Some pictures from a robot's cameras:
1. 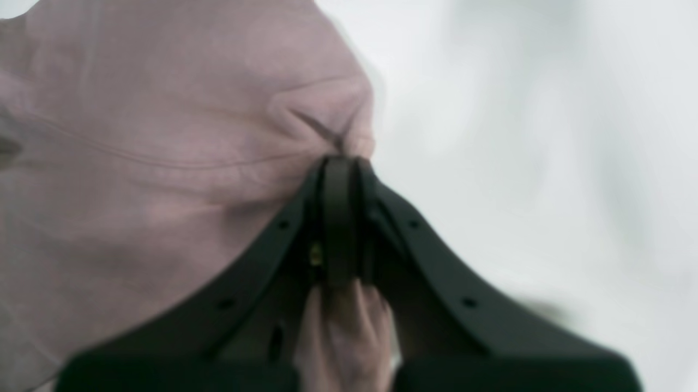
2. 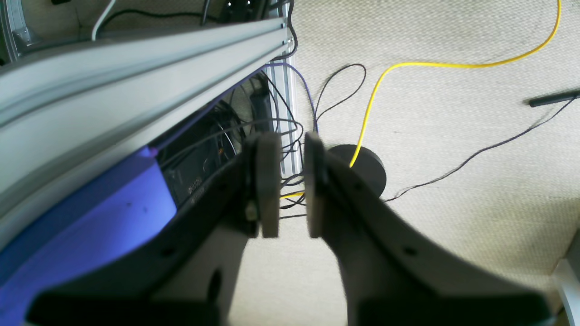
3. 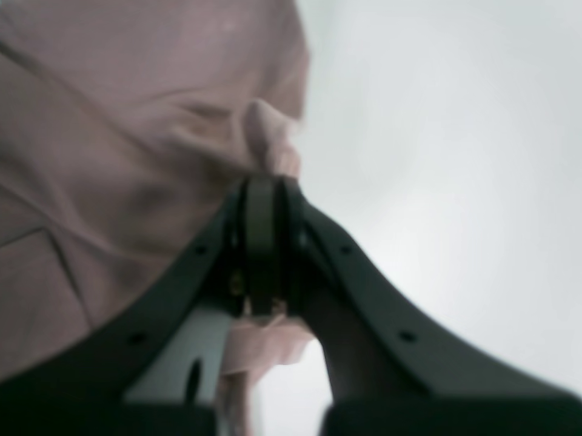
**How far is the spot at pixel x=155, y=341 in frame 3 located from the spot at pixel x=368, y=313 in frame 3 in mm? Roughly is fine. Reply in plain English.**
A string stretched from the spot at pixel x=155, y=341 in frame 3 to the spot at pixel x=368, y=313 in frame 3 would measure 39 mm.

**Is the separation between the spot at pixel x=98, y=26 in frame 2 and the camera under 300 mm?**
no

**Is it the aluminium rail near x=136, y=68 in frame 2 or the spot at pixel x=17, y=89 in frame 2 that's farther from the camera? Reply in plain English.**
Of the pair the aluminium rail near x=136, y=68 in frame 2 and the spot at pixel x=17, y=89 in frame 2, the one farther out is the aluminium rail near x=136, y=68 in frame 2.

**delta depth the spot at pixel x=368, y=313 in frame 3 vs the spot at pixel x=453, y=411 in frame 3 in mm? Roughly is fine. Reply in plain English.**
From the camera, the spot at pixel x=368, y=313 in frame 3 is more distant than the spot at pixel x=453, y=411 in frame 3 by 24 mm.

